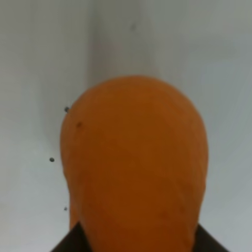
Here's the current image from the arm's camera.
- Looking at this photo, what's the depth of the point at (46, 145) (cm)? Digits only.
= 17.5
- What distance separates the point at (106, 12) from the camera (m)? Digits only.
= 0.151
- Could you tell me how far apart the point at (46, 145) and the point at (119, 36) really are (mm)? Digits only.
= 70
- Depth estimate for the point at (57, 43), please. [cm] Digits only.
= 15.5
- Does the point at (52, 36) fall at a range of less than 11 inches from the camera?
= Yes
